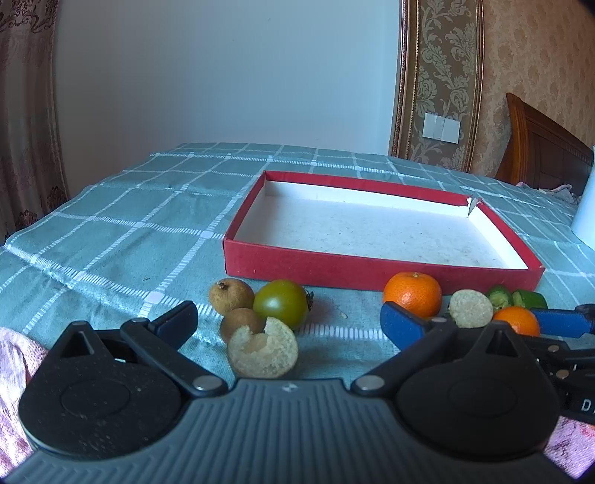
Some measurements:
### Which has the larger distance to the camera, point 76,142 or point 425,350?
Point 76,142

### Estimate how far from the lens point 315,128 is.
86.1 cm

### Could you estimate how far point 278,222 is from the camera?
30.2 cm

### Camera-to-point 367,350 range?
16.2 cm

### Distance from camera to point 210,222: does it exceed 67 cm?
No

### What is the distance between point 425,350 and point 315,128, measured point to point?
88.1 cm

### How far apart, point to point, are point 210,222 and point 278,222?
7.7 cm

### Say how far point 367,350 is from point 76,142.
109.6 cm

